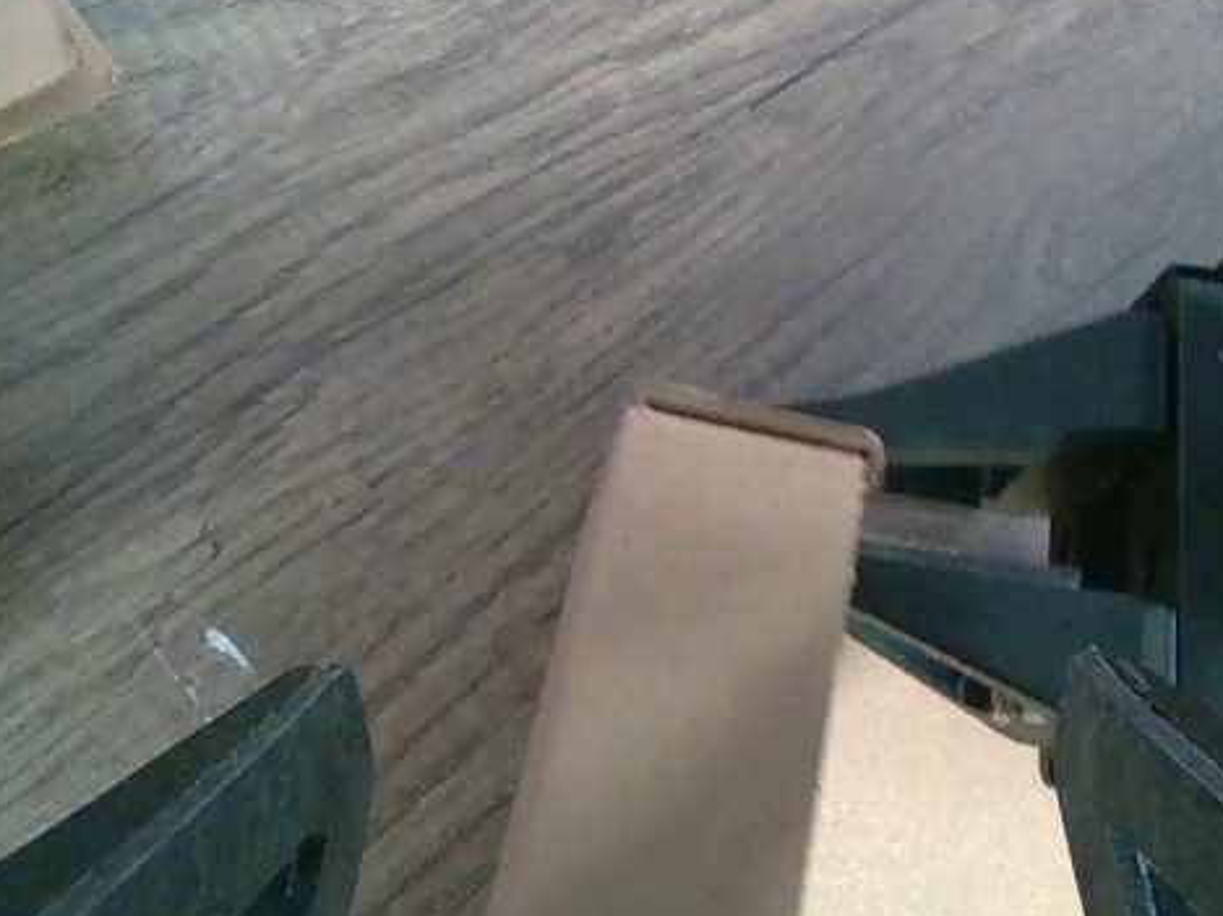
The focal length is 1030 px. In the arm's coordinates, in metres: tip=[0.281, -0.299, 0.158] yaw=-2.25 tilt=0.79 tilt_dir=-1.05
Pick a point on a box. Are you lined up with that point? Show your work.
Box: at (744, 792)
Spot straight below the gripper: (631, 709)
Gap right in the image ~ 0.014 m
Gap up in the image ~ -0.009 m
Image right, in the arm's axes = (cos(yaw), sin(yaw)) = (cos(-2.25), sin(-2.25)) = (-0.628, -0.778)
Image up, in the arm's axes = (-sin(yaw), cos(yaw)) = (0.778, -0.628)
Move = gap right * image right + gap up * image up = 0.014 * (-0.628, -0.778) + (-0.009) * (0.778, -0.628) = (-0.016, -0.005) m
Goal = tip + move = (0.281, -0.299) + (-0.016, -0.005) = (0.265, -0.304) m
Distance to move = sqrt((-0.016)**2 + (-0.005)**2) = 0.017 m
Lined up (within 0.02 m)? 0.017 < 0.02, so yes
